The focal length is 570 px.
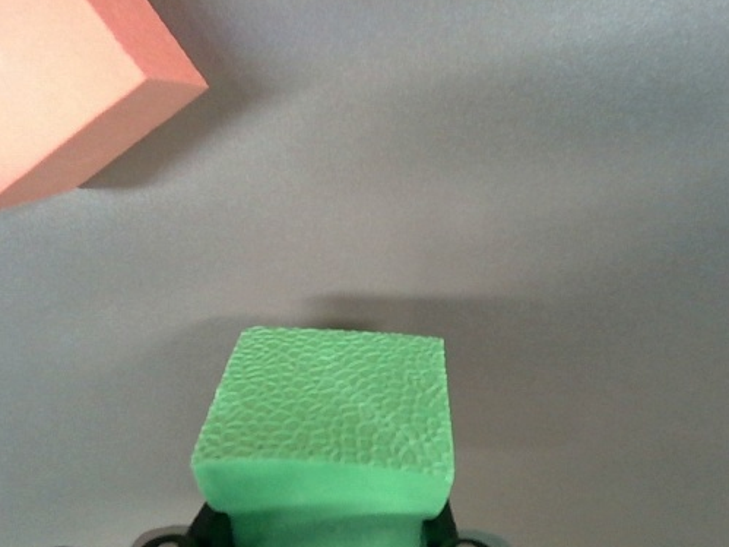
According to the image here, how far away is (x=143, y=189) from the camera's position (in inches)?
8.07

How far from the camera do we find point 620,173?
0.668ft

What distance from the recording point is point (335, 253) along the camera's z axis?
211 millimetres

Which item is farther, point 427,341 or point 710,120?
point 710,120

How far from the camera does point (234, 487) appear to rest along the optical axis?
0.416 feet

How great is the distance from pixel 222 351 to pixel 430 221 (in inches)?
3.74

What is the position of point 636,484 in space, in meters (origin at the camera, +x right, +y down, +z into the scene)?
(0.118, 0.092, 0.240)

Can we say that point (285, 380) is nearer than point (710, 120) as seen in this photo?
Yes

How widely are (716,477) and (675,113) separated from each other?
156 millimetres

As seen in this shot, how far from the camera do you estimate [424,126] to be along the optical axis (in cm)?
19.9

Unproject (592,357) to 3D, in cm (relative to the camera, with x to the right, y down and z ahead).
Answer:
(9.1, 3.4, 22.3)

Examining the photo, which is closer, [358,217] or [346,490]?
[346,490]

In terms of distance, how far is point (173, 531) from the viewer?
0.403 feet

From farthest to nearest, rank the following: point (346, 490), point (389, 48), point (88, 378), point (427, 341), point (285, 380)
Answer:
1. point (88, 378)
2. point (389, 48)
3. point (427, 341)
4. point (285, 380)
5. point (346, 490)

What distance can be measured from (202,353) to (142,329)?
0.081ft

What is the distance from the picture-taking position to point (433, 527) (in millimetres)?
126

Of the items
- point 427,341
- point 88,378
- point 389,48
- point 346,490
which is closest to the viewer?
point 346,490

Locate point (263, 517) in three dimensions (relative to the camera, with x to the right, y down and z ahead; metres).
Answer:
(-0.024, 0.057, 0.130)

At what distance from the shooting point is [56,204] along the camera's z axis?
0.678 feet

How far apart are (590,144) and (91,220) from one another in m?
0.182

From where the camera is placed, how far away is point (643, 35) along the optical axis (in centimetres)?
19.1

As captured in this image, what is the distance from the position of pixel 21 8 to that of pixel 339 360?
4.56 inches

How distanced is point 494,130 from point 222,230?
103mm
